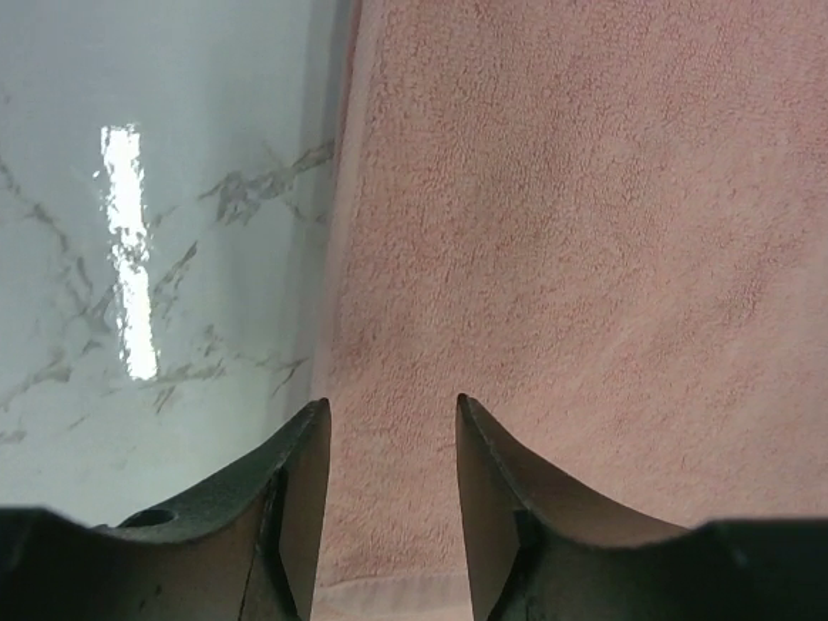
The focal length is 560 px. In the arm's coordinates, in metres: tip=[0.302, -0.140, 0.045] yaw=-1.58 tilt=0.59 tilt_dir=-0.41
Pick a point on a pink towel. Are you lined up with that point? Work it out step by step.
Pink towel: at (589, 227)
Going straight down, the gripper lands at: (363, 365)
Error right in the image ≈ 0.077 m
Error up in the image ≈ 0.042 m
Image right, in the arm's axes = (cos(yaw), sin(yaw)) = (cos(-1.58), sin(-1.58)) = (-0.009, -1.000)
Image up, in the arm's axes = (-sin(yaw), cos(yaw)) = (1.000, -0.009)
Move = error right * image right + error up * image up = 0.077 * (-0.009, -1.000) + 0.042 * (1.000, -0.009) = (0.041, -0.077) m
Goal = tip + move = (0.302, -0.140) + (0.041, -0.077) = (0.343, -0.217) m
Distance to move = sqrt(0.041^2 + (-0.077)^2) = 0.087 m
Lined up (within 0.02 m)? 0.087 >= 0.02, so no
